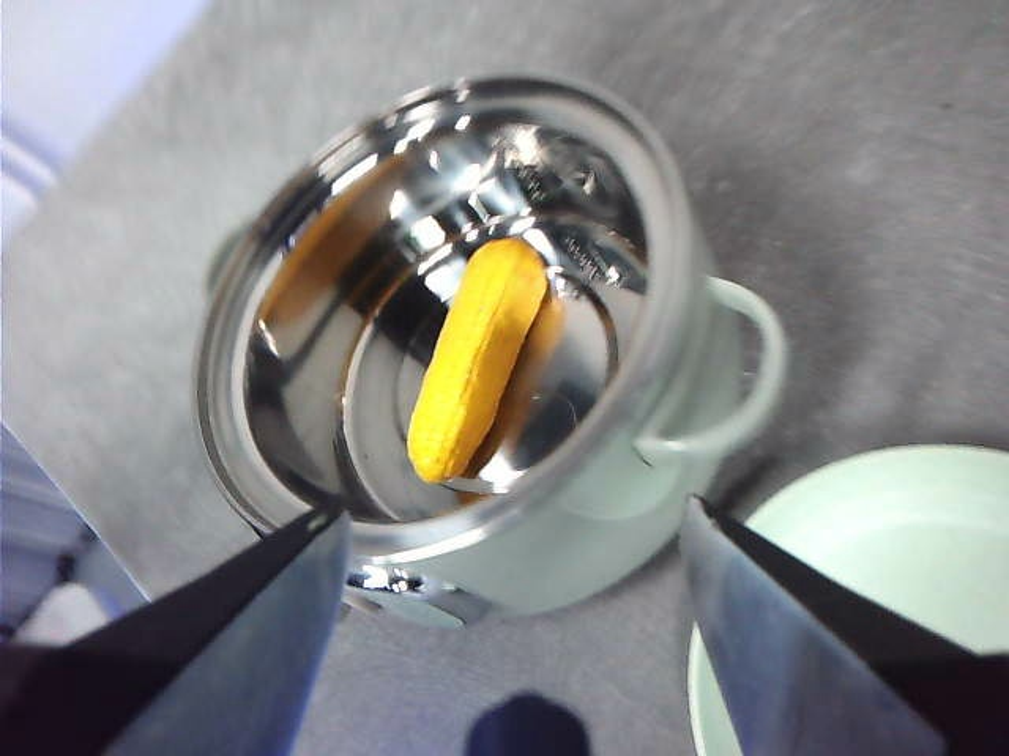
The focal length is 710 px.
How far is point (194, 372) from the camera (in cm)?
34.2
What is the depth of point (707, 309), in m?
0.266
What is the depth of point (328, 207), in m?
0.384
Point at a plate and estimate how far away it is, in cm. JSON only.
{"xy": [905, 523], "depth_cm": 31.3}
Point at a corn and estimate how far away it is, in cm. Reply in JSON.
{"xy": [495, 306], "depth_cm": 36.0}
